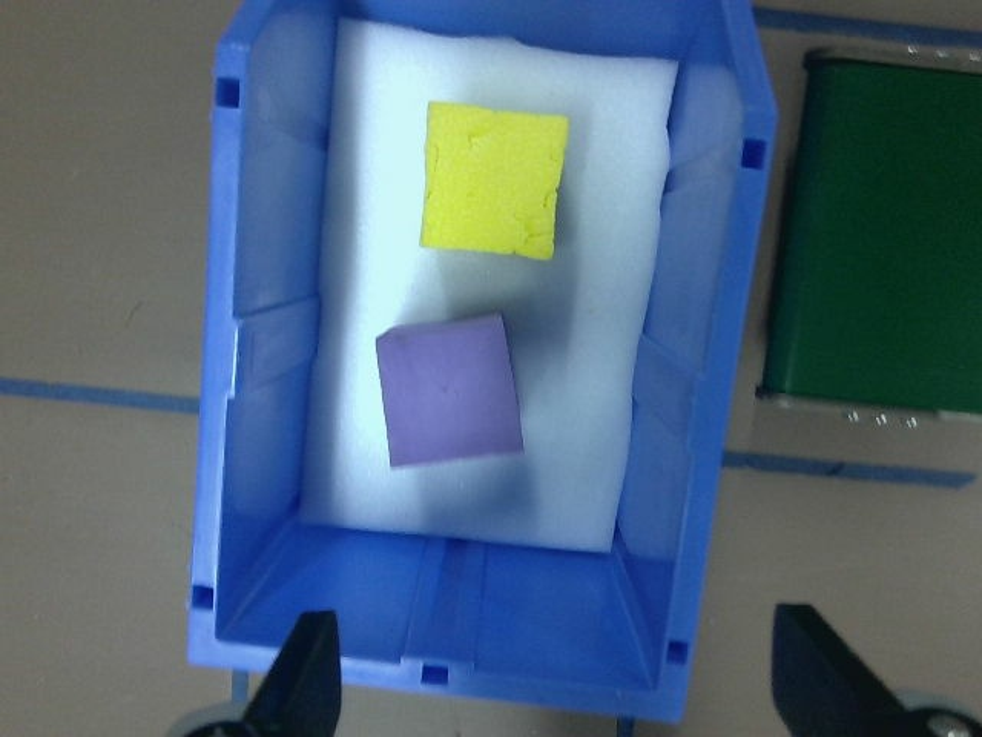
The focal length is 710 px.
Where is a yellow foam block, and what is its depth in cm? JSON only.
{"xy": [493, 160], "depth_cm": 29.8}
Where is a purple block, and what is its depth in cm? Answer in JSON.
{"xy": [448, 380], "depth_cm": 31.5}
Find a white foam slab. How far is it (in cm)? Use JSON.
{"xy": [574, 306], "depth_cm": 36.7}
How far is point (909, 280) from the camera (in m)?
0.324
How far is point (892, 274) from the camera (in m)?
0.324
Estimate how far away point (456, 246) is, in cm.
30.3
